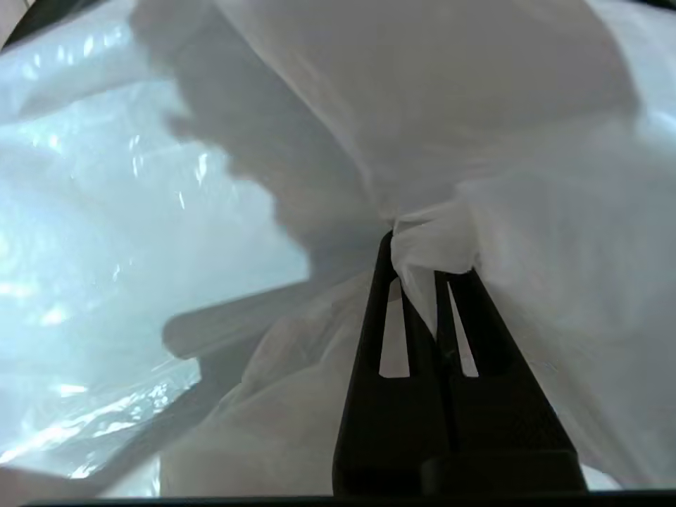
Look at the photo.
| depth to point (196, 210) | 17.7 cm. |
| camera depth of point (196, 232) | 17.8 cm. |
| Euclidean point (130, 139)–point (54, 273) | 6.1 cm. |
| camera-to-point (183, 303) distance | 18.6 cm. |
| depth of point (190, 232) | 17.9 cm. |
| range to point (54, 273) | 18.9 cm. |
| distance point (72, 237) to point (196, 232) | 5.2 cm. |
